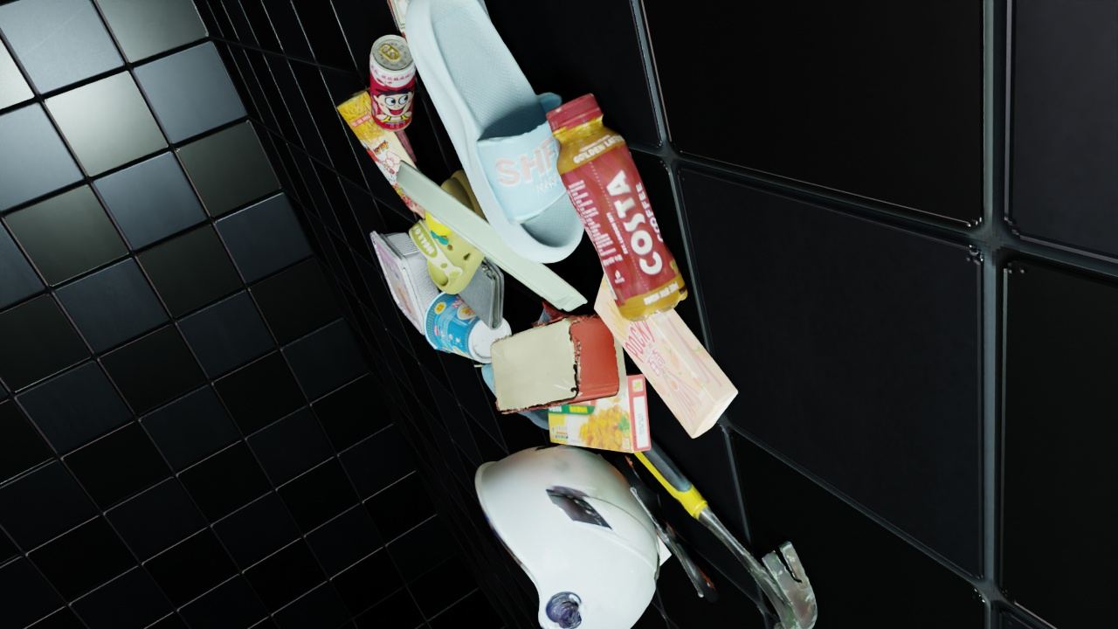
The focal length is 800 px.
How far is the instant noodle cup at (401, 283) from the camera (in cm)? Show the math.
Edge pixels: (374, 231), (422, 334)
Actual size across the line of sight: about 20.0 cm
Size in the image = sqrt((422 - 374)^2 + (334 - 231)^2) = 114 px
Depth = focal length * actual size / size in the image = 800 * 20.0 / 114 = 140.4 cm
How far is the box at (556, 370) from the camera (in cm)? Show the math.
Edge pixels: (494, 373), (616, 352)
Actual size across the line of sight: about 12.9 cm
Size in the image = sqrt((616 - 494)^2 + (373 - 352)^2) = 124 px
Depth = focal length * actual size / size in the image = 800 * 12.9 / 124 = 83.2 cm
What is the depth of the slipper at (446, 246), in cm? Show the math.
Edge pixels: (458, 170), (458, 294)
Actual size across the line of sight: about 15.3 cm
Size in the image = 294 - 170 = 124 px
Depth = focal length * actual size / size in the image = 800 * 15.3 / 124 = 98.7 cm
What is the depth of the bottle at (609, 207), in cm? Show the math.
Edge pixels: (567, 102), (659, 312)
Actual size across the line of sight: about 17.8 cm
Size in the image = sqrt((659 - 567)^2 + (312 - 102)^2) = 229 px
Depth = focal length * actual size / size in the image = 800 * 17.8 / 229 = 62.2 cm
